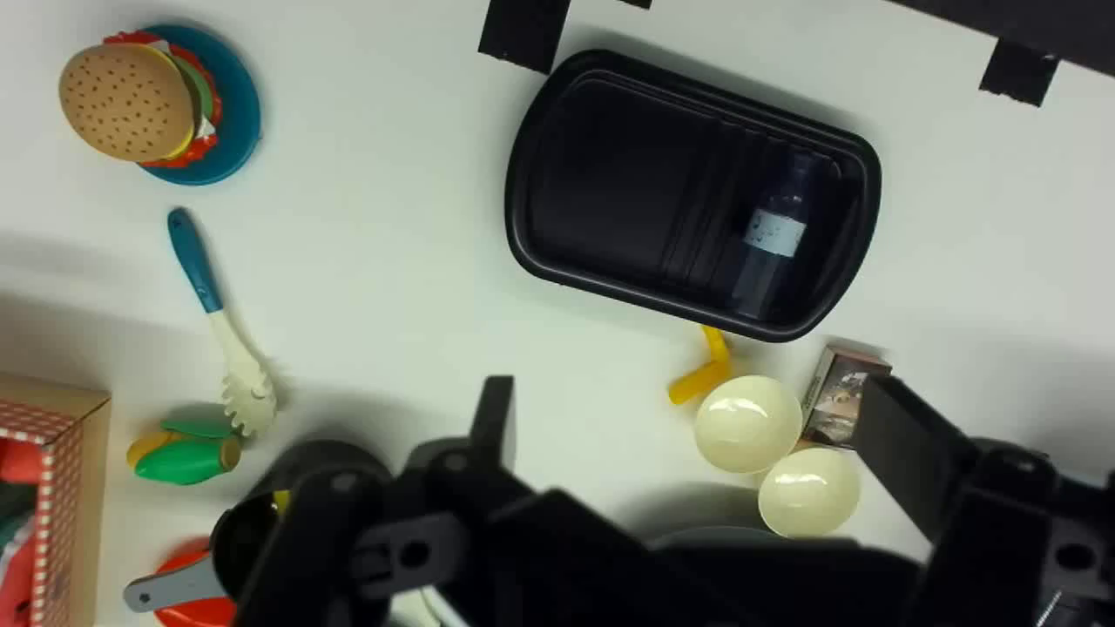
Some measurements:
Would it be a mistake to say the black tray at (648, 155) is smaller than the bottle at (780, 219)?
Answer: yes
To describe the bottle at (780, 219) compared to the black tray at (648, 155) in real life, which word is accurate, smaller or bigger?
Answer: smaller
